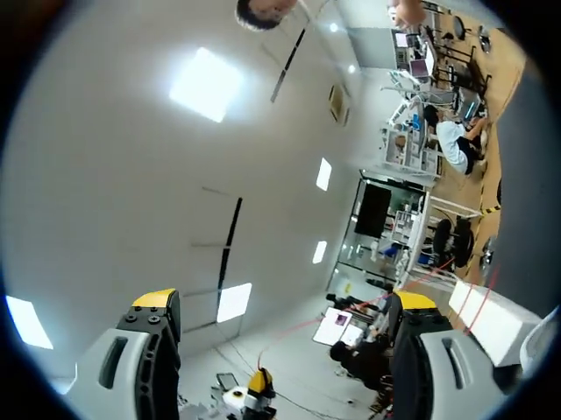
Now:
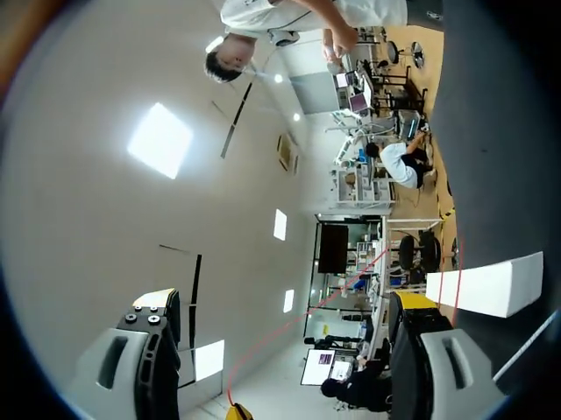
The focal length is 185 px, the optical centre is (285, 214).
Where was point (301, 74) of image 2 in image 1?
[358, 26]
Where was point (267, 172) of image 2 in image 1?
[317, 121]
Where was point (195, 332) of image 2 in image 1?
[224, 275]
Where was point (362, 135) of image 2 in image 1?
[419, 101]
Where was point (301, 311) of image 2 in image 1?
[330, 264]
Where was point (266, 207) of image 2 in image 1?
[312, 156]
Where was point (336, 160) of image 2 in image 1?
[389, 121]
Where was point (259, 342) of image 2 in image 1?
[283, 288]
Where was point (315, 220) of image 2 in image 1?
[358, 175]
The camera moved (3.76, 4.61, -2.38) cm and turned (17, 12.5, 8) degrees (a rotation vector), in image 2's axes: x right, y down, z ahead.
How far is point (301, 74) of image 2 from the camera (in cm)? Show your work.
In image 1: (358, 26)
Lens distortion: too large to triangulate
Depth: about 421.2 cm
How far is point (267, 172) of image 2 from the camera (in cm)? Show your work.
In image 1: (317, 121)
Lens distortion: too large to triangulate
Depth: about 347.2 cm
